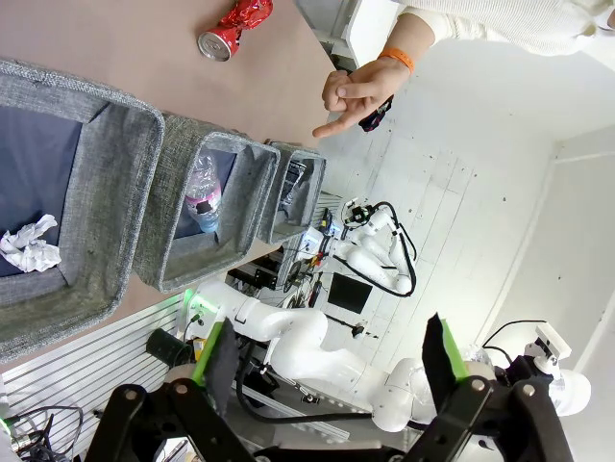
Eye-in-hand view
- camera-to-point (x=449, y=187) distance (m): 3.52
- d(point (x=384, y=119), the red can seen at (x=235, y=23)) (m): 3.39
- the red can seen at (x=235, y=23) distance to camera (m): 0.40
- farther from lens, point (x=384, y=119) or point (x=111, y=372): point (x=384, y=119)
